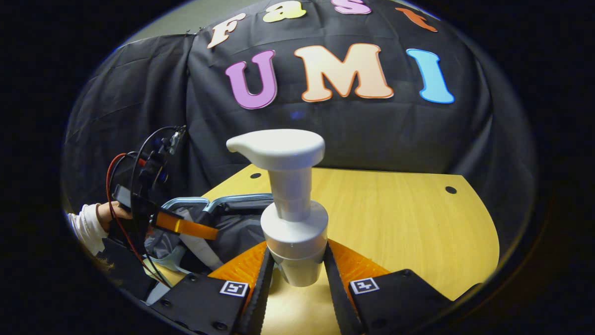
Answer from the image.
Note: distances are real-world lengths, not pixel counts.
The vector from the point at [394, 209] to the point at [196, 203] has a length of 65.6 cm.
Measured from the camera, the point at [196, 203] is 46.2 cm away.
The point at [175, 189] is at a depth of 82.3 cm.
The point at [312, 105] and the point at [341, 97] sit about 13.4 cm from each other.
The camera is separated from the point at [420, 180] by 52.5 cm.
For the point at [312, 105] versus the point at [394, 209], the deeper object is the point at [312, 105].
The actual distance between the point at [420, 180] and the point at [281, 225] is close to 68.5 cm.
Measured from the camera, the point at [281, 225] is 9.0 cm away.
